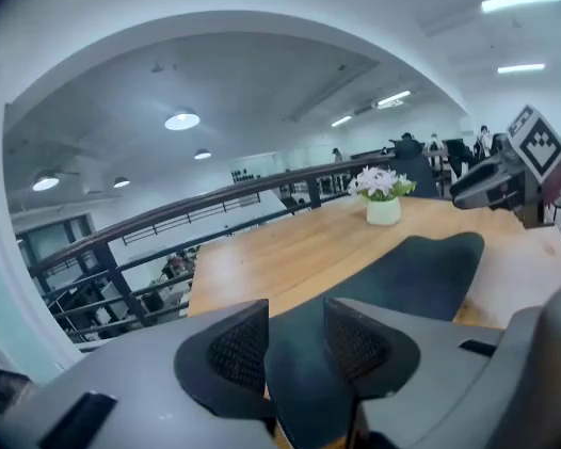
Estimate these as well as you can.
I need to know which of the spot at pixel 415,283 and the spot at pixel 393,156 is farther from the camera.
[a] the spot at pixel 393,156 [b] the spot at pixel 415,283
[a]

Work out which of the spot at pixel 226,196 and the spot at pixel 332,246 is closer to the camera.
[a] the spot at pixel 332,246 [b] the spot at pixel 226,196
[a]

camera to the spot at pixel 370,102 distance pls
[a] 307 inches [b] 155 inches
[b]

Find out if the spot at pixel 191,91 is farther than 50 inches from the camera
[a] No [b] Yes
[b]

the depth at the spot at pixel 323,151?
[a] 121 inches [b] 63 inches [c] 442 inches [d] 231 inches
[d]

